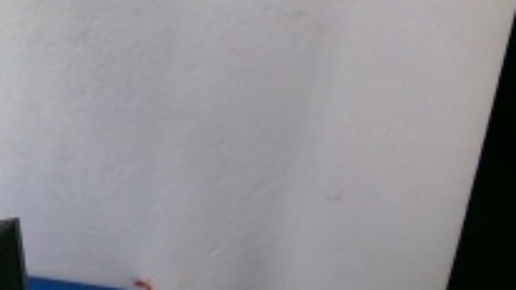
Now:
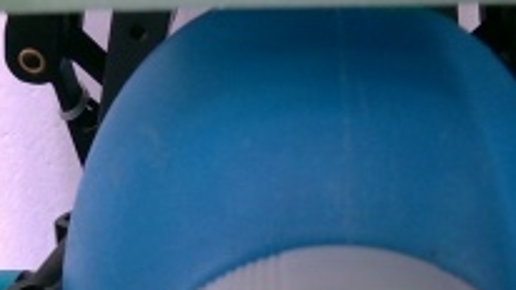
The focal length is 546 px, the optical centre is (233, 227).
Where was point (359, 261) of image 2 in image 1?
out of view
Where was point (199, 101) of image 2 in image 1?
out of view
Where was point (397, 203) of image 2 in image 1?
out of view
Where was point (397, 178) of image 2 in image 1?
out of view
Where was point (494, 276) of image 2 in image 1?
out of view
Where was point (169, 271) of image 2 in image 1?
out of view
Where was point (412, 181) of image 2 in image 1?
out of view
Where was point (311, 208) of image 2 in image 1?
out of view
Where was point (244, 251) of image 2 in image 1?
out of view
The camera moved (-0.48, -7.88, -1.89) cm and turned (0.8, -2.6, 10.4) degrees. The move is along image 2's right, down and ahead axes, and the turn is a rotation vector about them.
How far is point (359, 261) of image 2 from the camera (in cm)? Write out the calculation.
Same point in image 1: out of view, so can't triangulate
Estimated depth ≈ 7.1 cm
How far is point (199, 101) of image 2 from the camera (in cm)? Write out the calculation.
Same point in image 1: out of view, so can't triangulate
Estimated depth ≈ 8.3 cm
